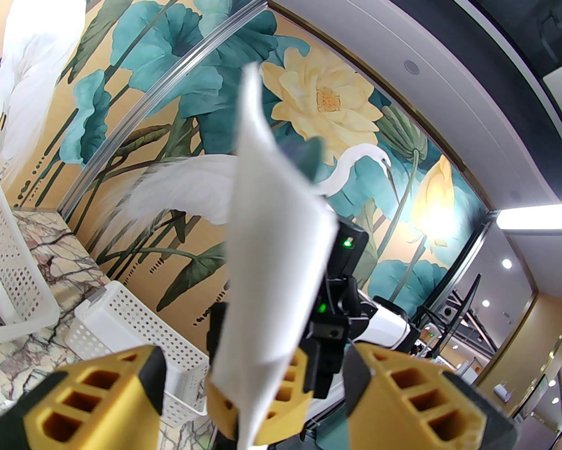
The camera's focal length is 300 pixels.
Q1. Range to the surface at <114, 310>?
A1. 59.0 centimeters

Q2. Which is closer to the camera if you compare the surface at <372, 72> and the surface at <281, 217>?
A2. the surface at <281, 217>

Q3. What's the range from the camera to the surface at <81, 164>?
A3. 73.7 centimeters

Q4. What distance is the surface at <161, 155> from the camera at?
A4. 78.8 centimeters

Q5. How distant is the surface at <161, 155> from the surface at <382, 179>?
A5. 62.3 centimeters

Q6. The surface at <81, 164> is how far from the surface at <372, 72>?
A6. 244.4 centimeters

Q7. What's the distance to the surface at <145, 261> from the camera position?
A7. 78.0 centimeters

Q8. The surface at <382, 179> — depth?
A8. 75.6 centimeters

